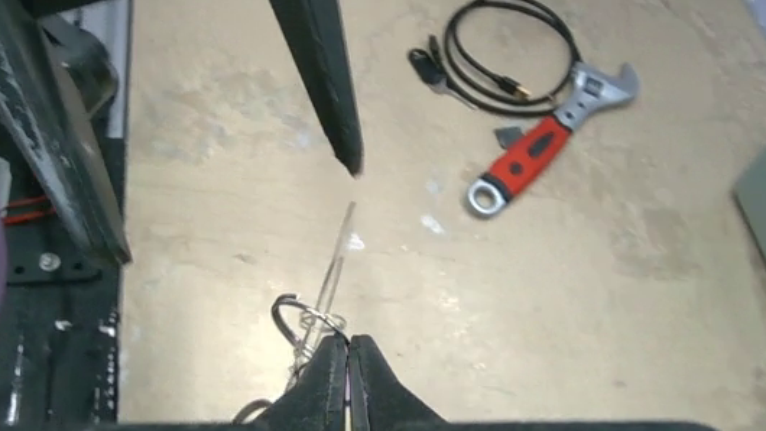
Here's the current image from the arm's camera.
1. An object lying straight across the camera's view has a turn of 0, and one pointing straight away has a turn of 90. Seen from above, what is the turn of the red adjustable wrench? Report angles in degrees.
approximately 44°
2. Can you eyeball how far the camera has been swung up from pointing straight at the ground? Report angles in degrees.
approximately 32°
